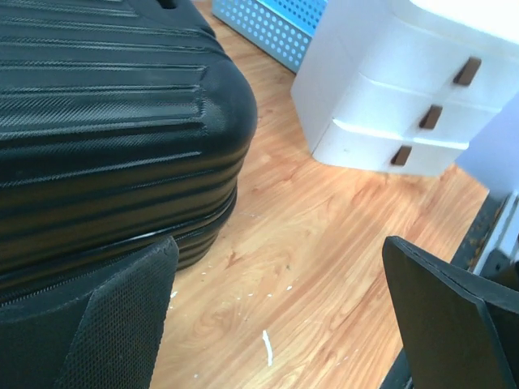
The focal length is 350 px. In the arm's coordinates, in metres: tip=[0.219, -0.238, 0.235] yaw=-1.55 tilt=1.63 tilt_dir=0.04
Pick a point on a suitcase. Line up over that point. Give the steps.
Suitcase: at (96, 109)
Where the gripper would land: (198, 384)
Offset right in the picture ≈ -0.102 m
Offset up in the picture ≈ 0.073 m
Picture right, in the arm's axes = (cos(yaw), sin(yaw)) = (cos(-1.55), sin(-1.55)) = (0.021, -1.000)
Picture up, in the arm's axes = (-sin(yaw), cos(yaw)) = (1.000, 0.021)
Move = offset right * picture right + offset up * picture up = -0.102 * (0.021, -1.000) + 0.073 * (1.000, 0.021) = (0.071, 0.104) m
New position = tip + move = (0.219, -0.238) + (0.071, 0.104) = (0.290, -0.134) m
Distance to move = sqrt(0.071^2 + 0.104^2) = 0.126 m
Lined up before moving (within 0.02 m)? 0.126 >= 0.02, so no
